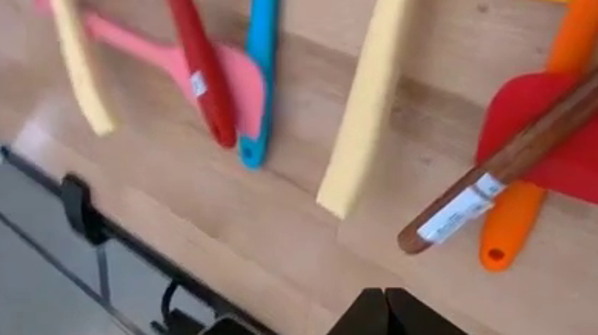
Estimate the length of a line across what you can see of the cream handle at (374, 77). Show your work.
True size ≈ 1.6 cm
Edges: (356, 72), (396, 84)
Size in pixels = √((396 - 356)² + (84 - 72)²) = 42 px
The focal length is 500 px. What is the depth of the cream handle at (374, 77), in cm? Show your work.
Depth = focal length × true size / size in pixels = 500 × 1.6 / 42 = 19.0 cm
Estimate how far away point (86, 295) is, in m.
2.580
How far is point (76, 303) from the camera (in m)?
2.705
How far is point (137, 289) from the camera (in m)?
2.241
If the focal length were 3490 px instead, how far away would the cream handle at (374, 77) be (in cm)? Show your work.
Depth = focal length × true size / size in pixels = 3490 × 1.6 / 42 = 133.0 cm
